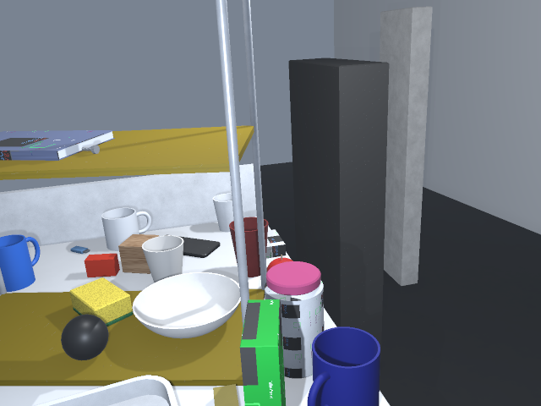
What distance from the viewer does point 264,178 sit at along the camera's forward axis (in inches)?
198.49

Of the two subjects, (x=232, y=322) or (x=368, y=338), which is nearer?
(x=368, y=338)

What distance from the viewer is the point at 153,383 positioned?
0.644 metres

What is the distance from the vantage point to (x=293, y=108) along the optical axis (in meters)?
2.241

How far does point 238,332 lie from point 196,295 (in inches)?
5.04

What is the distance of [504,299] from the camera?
2568 millimetres

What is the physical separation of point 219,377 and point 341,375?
192 millimetres

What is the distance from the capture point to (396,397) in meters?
1.929

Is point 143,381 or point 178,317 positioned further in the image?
point 178,317

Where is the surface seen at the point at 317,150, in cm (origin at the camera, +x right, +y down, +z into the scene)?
(19.5, -21.9, 198.2)

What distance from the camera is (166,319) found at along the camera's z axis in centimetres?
80.5

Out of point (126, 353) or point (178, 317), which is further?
point (178, 317)

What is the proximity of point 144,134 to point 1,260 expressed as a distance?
0.429 meters

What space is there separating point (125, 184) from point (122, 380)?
0.694 m

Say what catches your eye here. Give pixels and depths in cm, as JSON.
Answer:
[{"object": "mug", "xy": [17, 261], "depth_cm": 94.8}, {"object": "cup", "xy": [164, 260], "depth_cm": 92.4}]

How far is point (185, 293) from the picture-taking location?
854mm

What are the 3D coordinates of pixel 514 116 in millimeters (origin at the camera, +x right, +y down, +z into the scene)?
(1726, -613, 3377)

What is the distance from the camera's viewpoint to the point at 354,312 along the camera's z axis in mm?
1979
